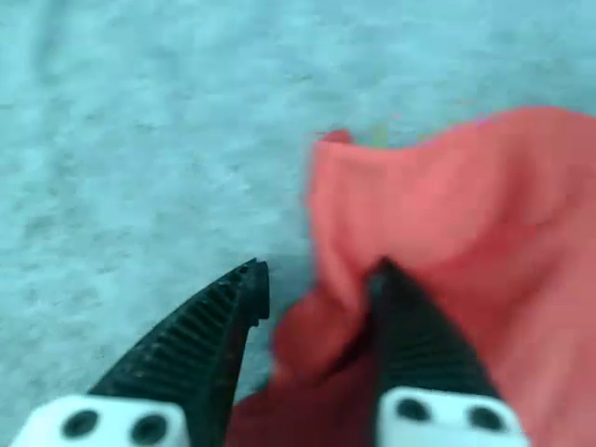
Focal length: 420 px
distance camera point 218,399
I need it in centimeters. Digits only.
9.2

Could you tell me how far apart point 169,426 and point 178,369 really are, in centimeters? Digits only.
1.7

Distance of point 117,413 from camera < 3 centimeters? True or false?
false

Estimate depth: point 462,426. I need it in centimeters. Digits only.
7.3

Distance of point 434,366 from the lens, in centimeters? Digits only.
8.9

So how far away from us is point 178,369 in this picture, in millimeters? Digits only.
89

